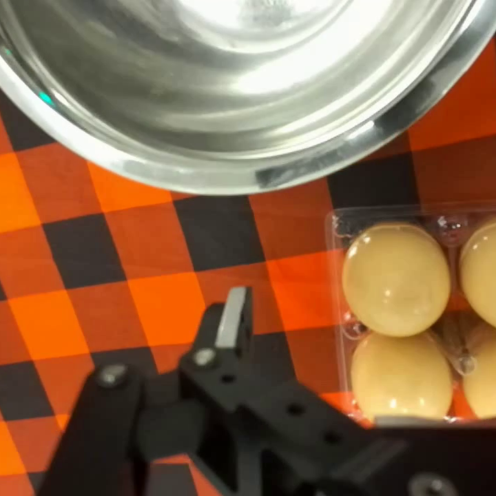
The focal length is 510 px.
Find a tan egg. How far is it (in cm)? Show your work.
Pixel: (395, 269)
Edge pixels: (396, 223), (396, 335)
Span in the image = 335 - 223 = 112 px
True span ~ 4.5 cm
Distance from the camera = focal length * true span / span in the image = 510 * 4.5 / 112 = 20.5 cm
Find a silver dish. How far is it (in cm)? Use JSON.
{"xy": [224, 97], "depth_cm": 21.1}
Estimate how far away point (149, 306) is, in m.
0.28
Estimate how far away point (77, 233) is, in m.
0.28
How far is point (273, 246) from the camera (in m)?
0.26
